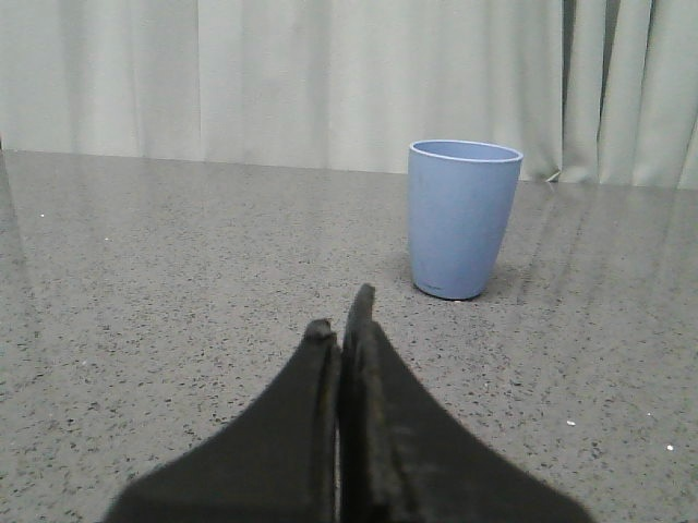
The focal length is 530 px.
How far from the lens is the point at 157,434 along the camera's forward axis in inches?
9.49

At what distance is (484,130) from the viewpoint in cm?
77.5

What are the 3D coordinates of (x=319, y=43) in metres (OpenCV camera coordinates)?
(-0.042, -0.265, 0.732)

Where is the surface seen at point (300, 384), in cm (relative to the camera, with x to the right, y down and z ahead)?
(-0.8, 2.5, 9.0)

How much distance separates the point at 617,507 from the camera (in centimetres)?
21.6

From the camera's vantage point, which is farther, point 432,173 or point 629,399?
point 432,173

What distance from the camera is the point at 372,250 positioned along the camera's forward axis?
1.577 feet

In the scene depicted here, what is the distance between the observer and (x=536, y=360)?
0.319 metres

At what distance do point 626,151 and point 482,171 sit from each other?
1.810 ft

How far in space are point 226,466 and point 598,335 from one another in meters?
0.342

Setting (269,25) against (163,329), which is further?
(269,25)

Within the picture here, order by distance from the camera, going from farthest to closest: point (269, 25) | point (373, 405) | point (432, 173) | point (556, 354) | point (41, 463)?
point (269, 25), point (432, 173), point (556, 354), point (41, 463), point (373, 405)

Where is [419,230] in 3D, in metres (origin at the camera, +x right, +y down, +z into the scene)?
(0.049, -0.005, 0.378)

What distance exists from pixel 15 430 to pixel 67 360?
5.8cm

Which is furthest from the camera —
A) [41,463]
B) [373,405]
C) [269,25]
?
[269,25]

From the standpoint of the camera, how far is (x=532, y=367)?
311mm

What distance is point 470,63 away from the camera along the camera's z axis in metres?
0.739

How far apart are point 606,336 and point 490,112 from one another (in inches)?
18.90

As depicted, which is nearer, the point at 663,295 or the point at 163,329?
the point at 163,329

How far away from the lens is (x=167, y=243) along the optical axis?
467 mm

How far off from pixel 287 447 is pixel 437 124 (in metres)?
0.741

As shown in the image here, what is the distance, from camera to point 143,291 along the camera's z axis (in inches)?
14.82

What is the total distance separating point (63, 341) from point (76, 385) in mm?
49
